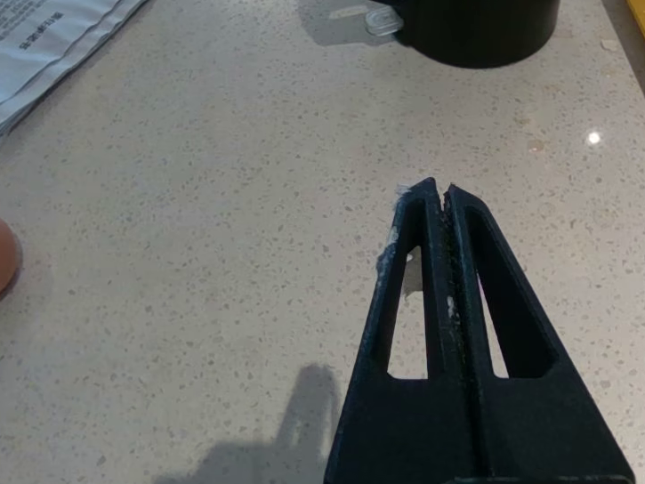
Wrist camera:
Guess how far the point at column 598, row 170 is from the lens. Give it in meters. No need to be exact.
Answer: about 0.38m
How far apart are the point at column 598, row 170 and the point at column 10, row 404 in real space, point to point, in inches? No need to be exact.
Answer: about 16in
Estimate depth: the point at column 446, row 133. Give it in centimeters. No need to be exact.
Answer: about 41cm
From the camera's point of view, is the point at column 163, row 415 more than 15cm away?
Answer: yep
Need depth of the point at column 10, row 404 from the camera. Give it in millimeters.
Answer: about 356mm
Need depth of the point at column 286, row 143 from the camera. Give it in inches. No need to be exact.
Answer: about 17in
